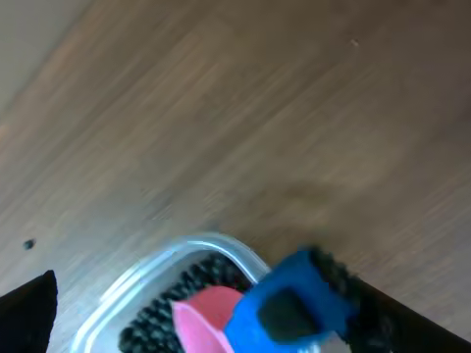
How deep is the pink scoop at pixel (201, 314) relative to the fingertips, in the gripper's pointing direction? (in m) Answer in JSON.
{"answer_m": 0.059}
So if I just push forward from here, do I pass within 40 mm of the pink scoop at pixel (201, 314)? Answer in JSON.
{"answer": false}
